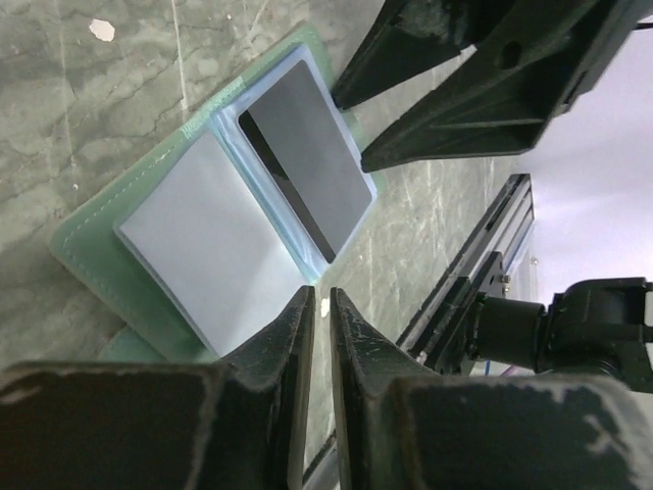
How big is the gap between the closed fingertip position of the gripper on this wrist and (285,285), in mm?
44

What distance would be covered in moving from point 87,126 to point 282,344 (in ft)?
0.316

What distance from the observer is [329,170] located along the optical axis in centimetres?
20.1

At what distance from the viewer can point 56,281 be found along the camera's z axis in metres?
0.122

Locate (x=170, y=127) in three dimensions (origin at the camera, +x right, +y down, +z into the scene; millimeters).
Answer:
(-58, -45, 148)

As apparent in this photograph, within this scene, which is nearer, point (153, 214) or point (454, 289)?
point (153, 214)

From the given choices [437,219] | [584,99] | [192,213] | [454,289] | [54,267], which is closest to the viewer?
[54,267]

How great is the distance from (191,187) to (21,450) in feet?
0.417

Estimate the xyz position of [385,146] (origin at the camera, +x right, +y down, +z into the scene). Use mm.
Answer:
(27, -45, 180)

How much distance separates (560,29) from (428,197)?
20.0cm

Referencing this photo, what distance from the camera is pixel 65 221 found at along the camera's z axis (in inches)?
4.84

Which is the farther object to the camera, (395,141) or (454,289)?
(454,289)

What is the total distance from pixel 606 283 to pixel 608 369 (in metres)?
0.071

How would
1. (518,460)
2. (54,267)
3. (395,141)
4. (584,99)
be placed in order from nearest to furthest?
(518,460)
(54,267)
(395,141)
(584,99)

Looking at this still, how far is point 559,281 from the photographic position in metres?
0.648

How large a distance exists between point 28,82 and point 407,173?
23.1 centimetres

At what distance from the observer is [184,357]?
156mm

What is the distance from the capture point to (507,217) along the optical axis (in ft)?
1.661

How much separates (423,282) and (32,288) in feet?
0.877

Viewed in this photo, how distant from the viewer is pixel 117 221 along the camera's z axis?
13.1cm

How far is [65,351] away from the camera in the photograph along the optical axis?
0.125 metres

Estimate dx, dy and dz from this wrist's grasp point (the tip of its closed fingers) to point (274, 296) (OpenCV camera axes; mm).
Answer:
(-24, 4, 34)

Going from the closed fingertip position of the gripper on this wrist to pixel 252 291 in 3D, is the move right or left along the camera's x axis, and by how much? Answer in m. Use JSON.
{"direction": "left", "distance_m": 0.033}

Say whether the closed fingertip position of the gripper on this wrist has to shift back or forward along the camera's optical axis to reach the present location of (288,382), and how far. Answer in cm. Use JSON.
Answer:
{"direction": "back", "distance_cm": 6.8}

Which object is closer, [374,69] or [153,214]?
[153,214]

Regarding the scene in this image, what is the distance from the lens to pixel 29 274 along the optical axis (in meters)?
0.116

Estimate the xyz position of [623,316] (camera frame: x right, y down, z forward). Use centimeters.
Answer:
(22.6, 5.3, 30.0)
